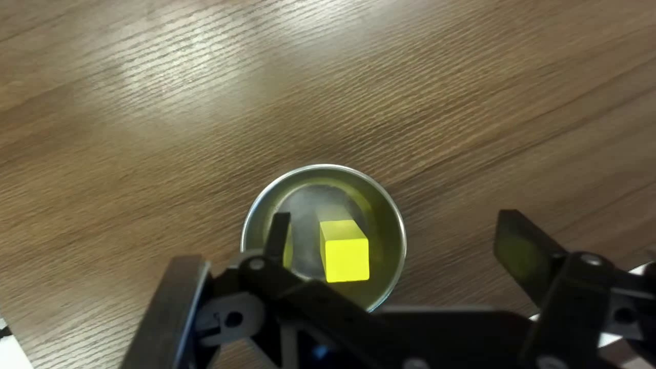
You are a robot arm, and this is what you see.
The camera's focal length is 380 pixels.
Please report the distance between the lens and the spot at (x=1, y=19). Measure in centimeters.

27.6 cm

When you look at this picture and think about how far things are from the camera, which would you say is nearer, the spot at (x=303, y=327) or the spot at (x=114, y=152)?

The spot at (x=303, y=327)

I want to know how far the bowl at (x=386, y=239) is from the camera. Measure in centimeters.

30.4 cm

